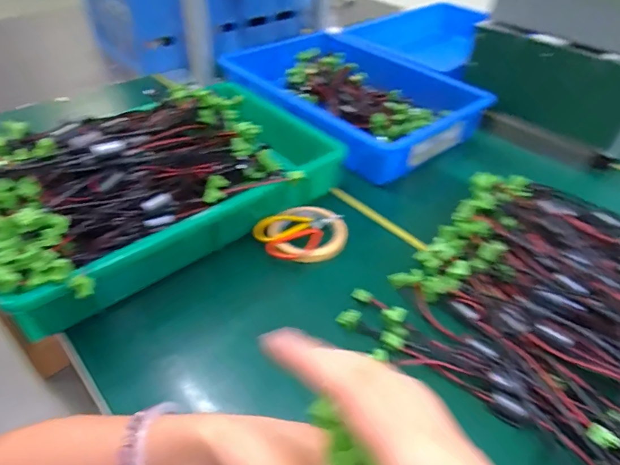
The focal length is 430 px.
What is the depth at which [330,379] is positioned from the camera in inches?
6.70

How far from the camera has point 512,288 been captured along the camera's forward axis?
488mm

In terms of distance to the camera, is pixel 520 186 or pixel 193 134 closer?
pixel 193 134

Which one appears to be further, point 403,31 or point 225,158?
point 403,31

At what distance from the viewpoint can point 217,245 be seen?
54.3 centimetres

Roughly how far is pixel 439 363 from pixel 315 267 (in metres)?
0.19

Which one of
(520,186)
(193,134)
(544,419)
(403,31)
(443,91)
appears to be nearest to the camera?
(544,419)

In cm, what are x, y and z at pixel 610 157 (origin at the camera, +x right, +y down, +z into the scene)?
(50.1, -12.5, 71.8)

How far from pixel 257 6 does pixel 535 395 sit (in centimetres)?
109.0

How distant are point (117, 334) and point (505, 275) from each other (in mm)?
428

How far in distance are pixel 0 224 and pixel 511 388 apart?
499 millimetres

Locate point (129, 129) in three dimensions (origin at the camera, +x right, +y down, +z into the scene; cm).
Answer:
(-20.6, -11.8, 49.1)

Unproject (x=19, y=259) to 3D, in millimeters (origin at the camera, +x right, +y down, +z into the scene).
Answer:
(-269, 25, 400)

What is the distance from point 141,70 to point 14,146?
24.67 inches

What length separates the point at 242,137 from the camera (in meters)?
0.55

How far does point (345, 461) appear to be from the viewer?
18.9cm

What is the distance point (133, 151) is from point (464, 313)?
1.326 ft

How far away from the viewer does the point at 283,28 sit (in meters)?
1.18

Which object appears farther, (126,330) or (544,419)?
(126,330)

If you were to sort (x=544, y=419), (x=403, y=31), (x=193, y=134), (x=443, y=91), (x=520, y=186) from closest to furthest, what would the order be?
(x=544, y=419)
(x=193, y=134)
(x=520, y=186)
(x=443, y=91)
(x=403, y=31)

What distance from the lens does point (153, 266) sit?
0.47 metres

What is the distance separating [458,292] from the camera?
47.6 centimetres

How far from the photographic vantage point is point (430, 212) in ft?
2.79
